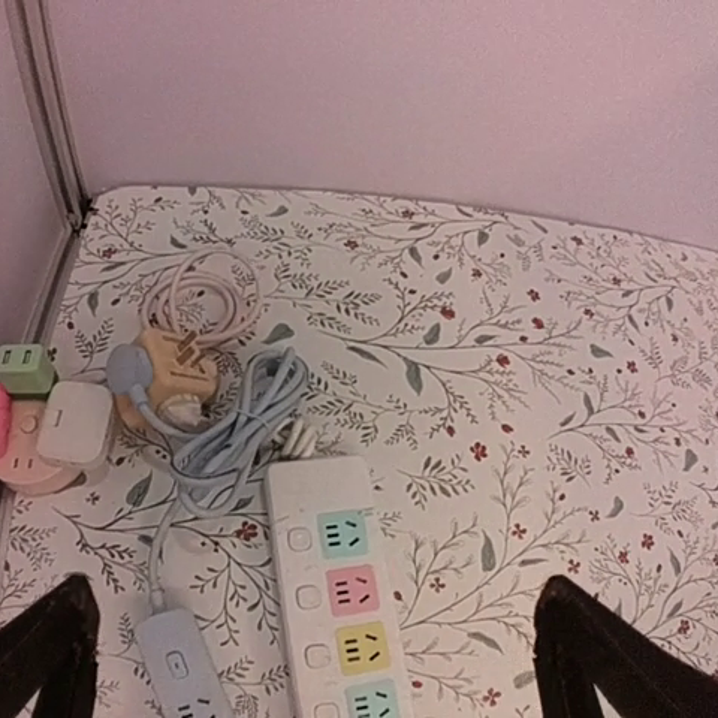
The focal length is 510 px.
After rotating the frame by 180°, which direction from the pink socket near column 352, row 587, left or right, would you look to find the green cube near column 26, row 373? Right
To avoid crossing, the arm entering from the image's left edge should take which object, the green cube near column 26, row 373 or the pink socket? The green cube
